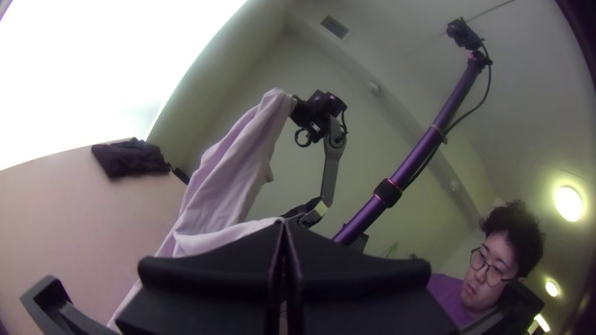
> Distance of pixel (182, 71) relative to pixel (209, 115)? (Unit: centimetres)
roughly 82.9 centimetres
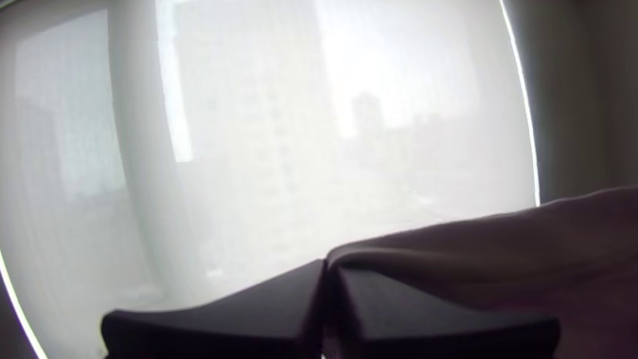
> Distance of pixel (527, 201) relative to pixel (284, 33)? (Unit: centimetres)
roughly 108.6 centimetres
